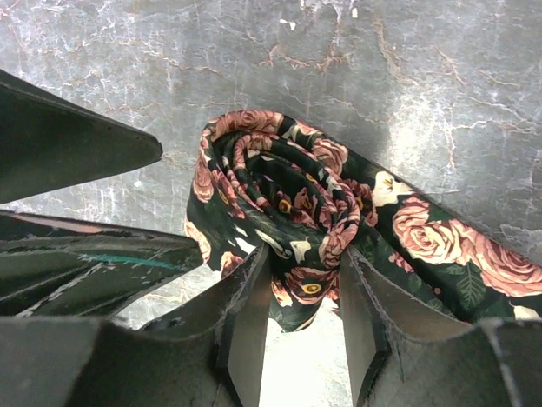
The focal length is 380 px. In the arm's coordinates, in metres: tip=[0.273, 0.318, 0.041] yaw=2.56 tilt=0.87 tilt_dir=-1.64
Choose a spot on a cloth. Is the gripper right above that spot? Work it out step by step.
Cloth: at (288, 191)
Going straight down, the gripper lands at: (305, 252)
Offset right in the image: about -0.013 m
Offset up in the image: about 0.022 m
Image right, in the arm's axes = (cos(yaw), sin(yaw)) = (cos(2.56), sin(2.56)) = (-0.836, 0.549)
Image up, in the arm's axes = (-sin(yaw), cos(yaw)) = (-0.549, -0.836)
Move = offset right * image right + offset up * image up = -0.013 * (-0.836, 0.549) + 0.022 * (-0.549, -0.836) = (-0.001, -0.026) m
Goal = tip + move = (0.273, 0.318) + (-0.001, -0.026) = (0.272, 0.292) m
Distance to move = sqrt((-0.001)^2 + (-0.026)^2) = 0.026 m
Lined up (within 0.02 m)? 0.026 >= 0.02, so no
